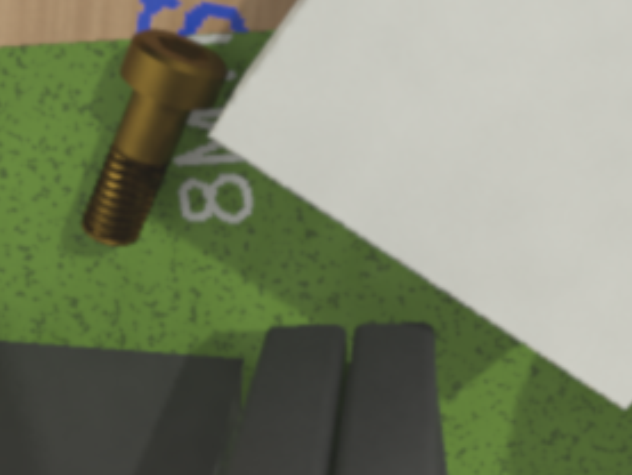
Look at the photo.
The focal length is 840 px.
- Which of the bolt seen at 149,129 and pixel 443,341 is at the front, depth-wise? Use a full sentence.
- In the comparison between the bolt seen at 149,129 and pixel 443,341, the closer to the camera is the bolt seen at 149,129.
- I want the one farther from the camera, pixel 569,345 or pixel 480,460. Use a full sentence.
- Seen from the camera, of pixel 569,345 and pixel 480,460 the further one is pixel 480,460.
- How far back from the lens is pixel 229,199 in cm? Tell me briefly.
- The z-distance from the camera to pixel 229,199 is 12.1 centimeters.
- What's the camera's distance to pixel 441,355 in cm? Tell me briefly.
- The distance between the lens and pixel 441,355 is 13.0 centimeters.
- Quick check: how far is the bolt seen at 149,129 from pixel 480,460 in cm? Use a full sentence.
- The bolt seen at 149,129 and pixel 480,460 sit about 7.4 centimeters from each other.
